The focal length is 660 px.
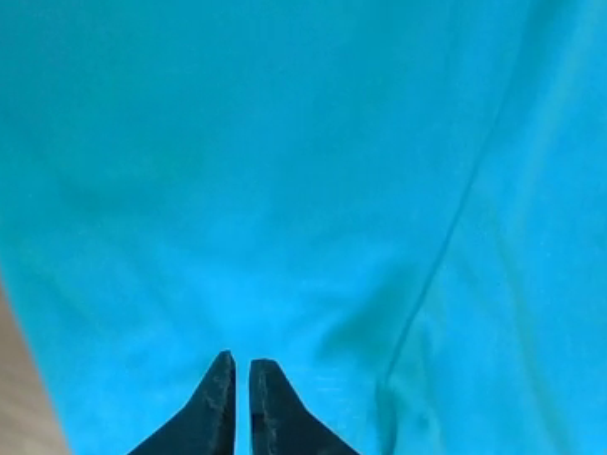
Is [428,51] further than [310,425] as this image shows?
Yes

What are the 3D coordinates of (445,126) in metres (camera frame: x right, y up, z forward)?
(0.041, 0.029, 0.197)

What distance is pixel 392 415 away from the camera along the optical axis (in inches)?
9.62

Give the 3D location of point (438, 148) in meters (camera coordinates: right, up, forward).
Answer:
(0.040, 0.023, 0.201)

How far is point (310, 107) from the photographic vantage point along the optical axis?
189 mm

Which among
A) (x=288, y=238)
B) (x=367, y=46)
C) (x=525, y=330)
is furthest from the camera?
(x=525, y=330)

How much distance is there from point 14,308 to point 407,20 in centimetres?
14.2

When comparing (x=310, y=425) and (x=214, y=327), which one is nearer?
(x=310, y=425)

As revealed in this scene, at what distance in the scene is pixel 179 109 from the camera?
18.2cm

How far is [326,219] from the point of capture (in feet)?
0.685

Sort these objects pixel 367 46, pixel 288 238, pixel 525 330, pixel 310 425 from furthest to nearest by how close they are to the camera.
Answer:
pixel 525 330 → pixel 288 238 → pixel 367 46 → pixel 310 425

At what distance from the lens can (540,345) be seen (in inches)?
9.39

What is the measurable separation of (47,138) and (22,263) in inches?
1.61

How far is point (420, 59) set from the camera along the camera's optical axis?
0.186 m

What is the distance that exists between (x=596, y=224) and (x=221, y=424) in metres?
0.164

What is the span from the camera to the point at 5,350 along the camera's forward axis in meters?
0.201

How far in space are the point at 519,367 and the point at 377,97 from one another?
0.384 ft

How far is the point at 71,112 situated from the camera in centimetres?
17.7

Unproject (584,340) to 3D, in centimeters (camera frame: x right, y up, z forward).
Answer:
(10.2, -4.1, 24.1)

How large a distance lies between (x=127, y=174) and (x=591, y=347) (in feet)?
0.575

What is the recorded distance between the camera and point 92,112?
0.178m

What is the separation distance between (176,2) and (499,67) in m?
0.090

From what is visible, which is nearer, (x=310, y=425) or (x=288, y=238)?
(x=310, y=425)
